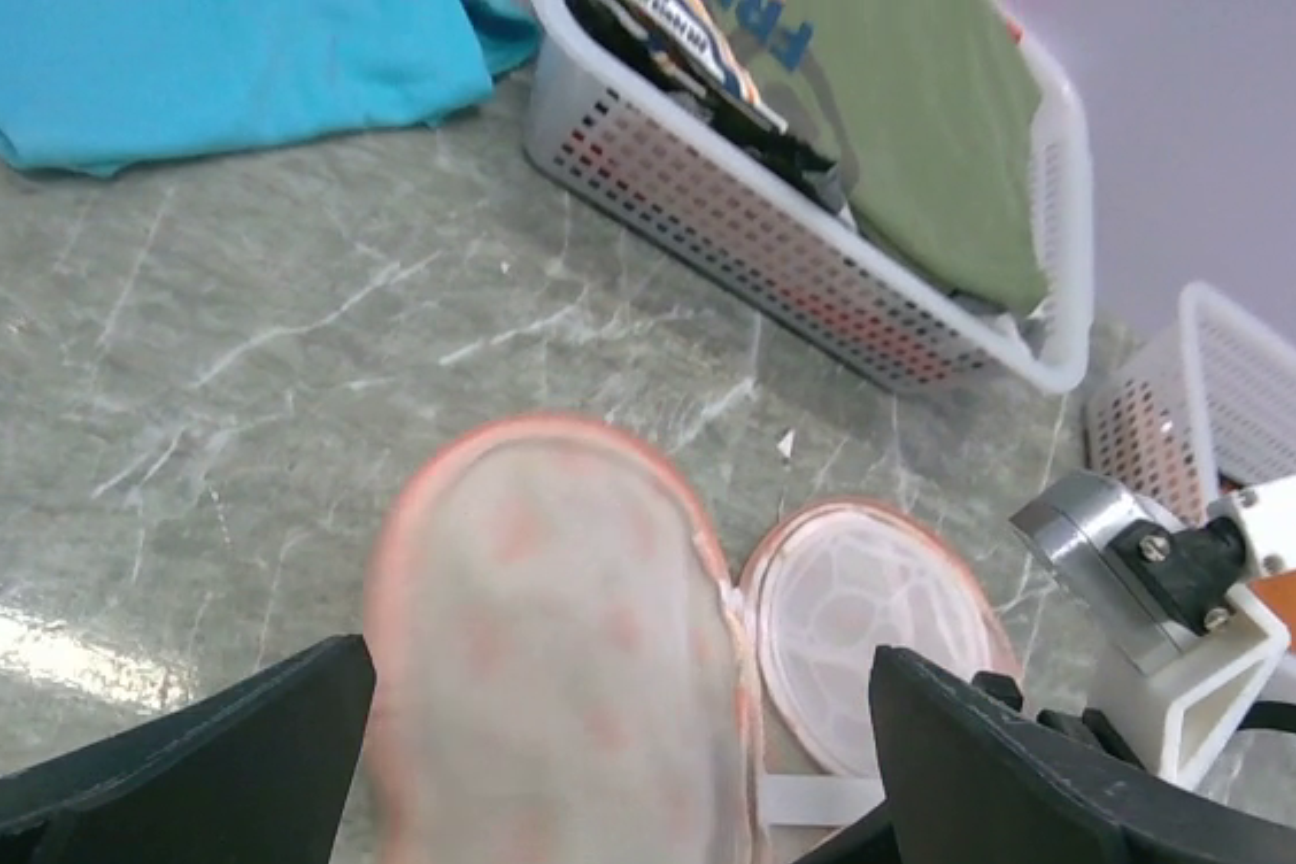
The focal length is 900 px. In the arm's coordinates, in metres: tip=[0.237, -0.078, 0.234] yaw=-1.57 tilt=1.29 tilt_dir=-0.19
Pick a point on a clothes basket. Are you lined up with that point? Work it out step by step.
Clothes basket: at (603, 129)
Where the gripper would land if lowered straight down: (304, 779)
Gap right in the picture ≈ 0.072 m
Gap up in the picture ≈ 0.284 m
Picture right, in the arm's axes = (cos(yaw), sin(yaw)) = (cos(-1.57), sin(-1.57)) = (0.001, -1.000)
Picture up, in the arm's axes = (-sin(yaw), cos(yaw)) = (1.000, 0.001)
Move = gap right × picture right + gap up × picture up = 0.072 × (0.001, -1.000) + 0.284 × (1.000, 0.001) = (0.284, -0.072) m
New position = tip + move = (0.237, -0.078) + (0.284, -0.072) = (0.521, -0.150) m
Length of the move = √(0.284² + (-0.072)²) = 0.293 m
Lined up (within 0.02 m)? 0.293 ≥ 0.02, so no
